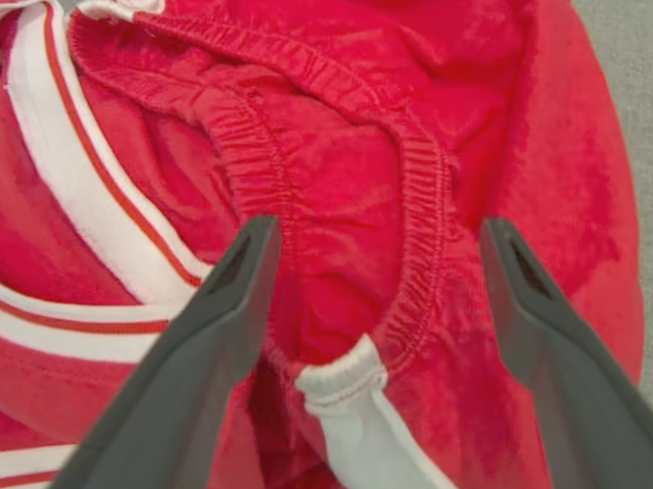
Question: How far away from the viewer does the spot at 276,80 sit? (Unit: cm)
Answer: about 17.4 centimeters

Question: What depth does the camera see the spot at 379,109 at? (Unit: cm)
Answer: about 16.2 centimeters

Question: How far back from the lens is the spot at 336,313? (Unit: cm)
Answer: about 13.9 centimeters

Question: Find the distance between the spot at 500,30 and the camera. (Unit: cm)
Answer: about 15.9 centimeters

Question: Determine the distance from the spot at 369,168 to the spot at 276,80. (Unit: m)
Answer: about 0.052 meters

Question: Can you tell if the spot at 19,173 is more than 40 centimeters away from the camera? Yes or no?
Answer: no

